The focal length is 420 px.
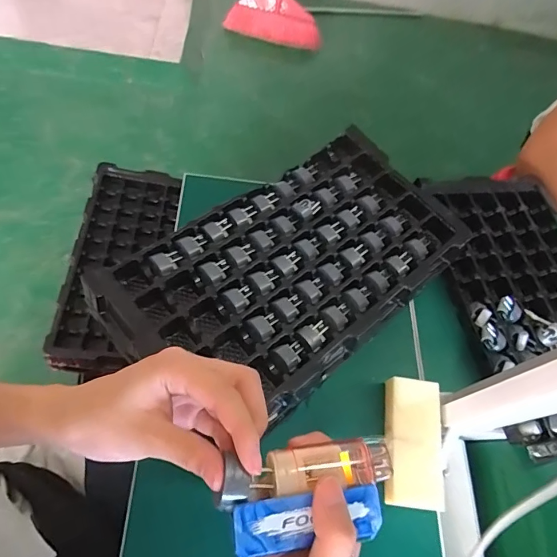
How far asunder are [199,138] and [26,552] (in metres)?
1.628

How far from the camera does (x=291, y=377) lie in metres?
0.372

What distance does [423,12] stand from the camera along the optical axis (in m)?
2.335

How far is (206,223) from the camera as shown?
0.441 meters

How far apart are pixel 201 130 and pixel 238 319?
1523mm

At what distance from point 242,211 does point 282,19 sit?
6.196ft

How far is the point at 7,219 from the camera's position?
1328 millimetres

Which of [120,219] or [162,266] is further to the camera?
[120,219]

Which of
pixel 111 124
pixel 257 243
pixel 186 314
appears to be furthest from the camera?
pixel 111 124

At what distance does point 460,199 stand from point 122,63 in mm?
1624

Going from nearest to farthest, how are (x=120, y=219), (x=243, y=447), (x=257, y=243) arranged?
(x=243, y=447)
(x=257, y=243)
(x=120, y=219)

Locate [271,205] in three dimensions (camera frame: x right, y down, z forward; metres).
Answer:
(-0.007, -0.082, 0.470)

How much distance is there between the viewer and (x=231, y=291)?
1.352 ft

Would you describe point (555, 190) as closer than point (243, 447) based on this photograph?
No

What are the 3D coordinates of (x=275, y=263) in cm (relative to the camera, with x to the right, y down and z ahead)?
(-0.3, -1.5, 43.6)

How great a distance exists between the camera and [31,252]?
4.221ft

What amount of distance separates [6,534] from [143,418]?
7.96 inches

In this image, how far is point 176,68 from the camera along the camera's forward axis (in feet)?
5.752

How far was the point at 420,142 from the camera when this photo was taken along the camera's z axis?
6.967ft

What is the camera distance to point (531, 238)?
57.8 cm

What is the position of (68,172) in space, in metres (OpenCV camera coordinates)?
(-0.742, -0.373, 1.493)

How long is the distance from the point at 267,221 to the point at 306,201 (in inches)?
2.05

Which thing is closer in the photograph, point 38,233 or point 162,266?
point 162,266
